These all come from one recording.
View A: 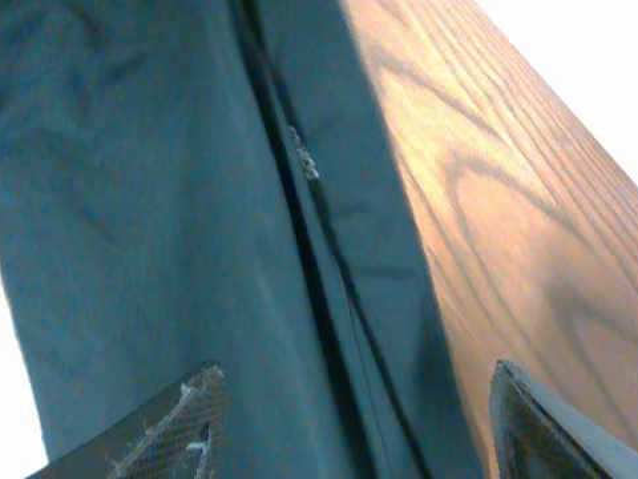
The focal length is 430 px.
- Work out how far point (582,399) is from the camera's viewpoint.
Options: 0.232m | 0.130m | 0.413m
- 0.232m
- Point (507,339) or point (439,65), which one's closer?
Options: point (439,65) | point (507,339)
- point (507,339)
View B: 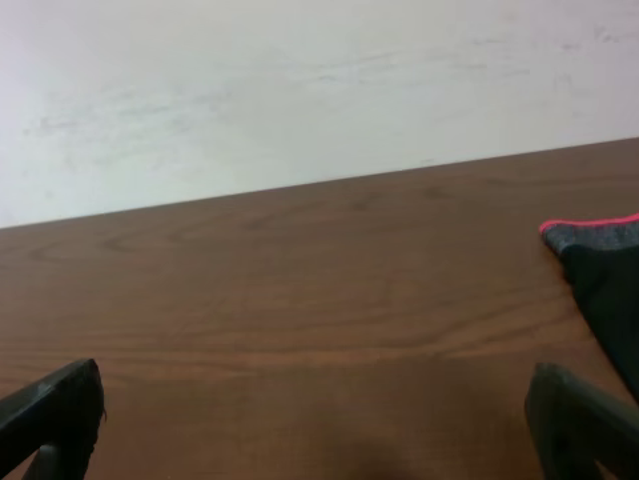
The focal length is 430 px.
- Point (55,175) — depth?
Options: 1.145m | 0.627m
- 0.627m
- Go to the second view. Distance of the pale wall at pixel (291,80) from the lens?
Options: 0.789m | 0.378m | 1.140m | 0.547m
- 0.547m
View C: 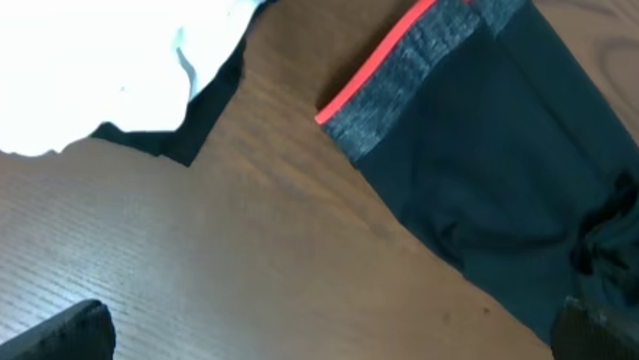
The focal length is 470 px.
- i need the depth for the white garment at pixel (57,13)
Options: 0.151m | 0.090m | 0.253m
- 0.253m
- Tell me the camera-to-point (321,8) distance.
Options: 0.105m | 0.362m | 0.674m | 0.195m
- 0.362m
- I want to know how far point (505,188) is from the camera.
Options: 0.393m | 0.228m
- 0.393m
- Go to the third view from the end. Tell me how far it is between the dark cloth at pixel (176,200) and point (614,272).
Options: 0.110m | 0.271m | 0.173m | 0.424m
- 0.271m
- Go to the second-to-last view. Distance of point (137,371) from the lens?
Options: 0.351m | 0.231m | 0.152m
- 0.351m
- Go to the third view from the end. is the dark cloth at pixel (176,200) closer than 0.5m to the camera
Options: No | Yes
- Yes
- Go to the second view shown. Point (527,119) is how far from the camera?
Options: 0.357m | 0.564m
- 0.564m
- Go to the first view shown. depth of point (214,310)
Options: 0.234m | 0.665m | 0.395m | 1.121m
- 0.234m
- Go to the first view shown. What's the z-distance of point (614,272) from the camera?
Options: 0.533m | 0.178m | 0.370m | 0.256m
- 0.256m
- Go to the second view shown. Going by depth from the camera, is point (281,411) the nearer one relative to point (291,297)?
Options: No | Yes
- Yes
